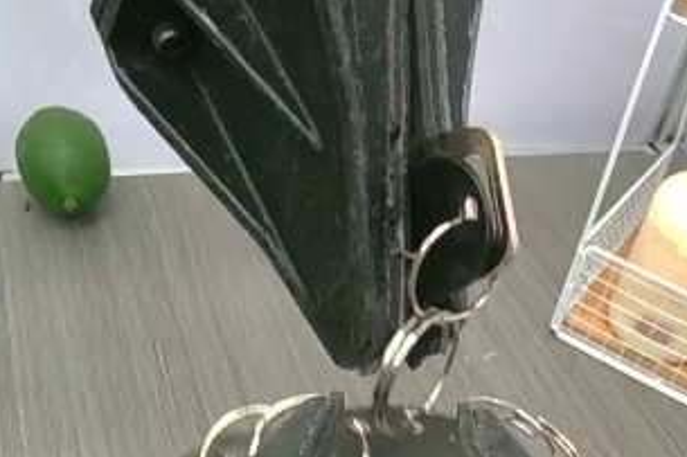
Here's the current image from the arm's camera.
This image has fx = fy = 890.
Input: need width of the lime at <64, 156>
Measure in cm. Round it. Reply in plain English.
Output: 6 centimeters, roughly.
Input: depth of the black-tagged key at <474, 226>
Measure in cm. Round it. Reply in plain English.
Output: I'd estimate 14 centimeters.
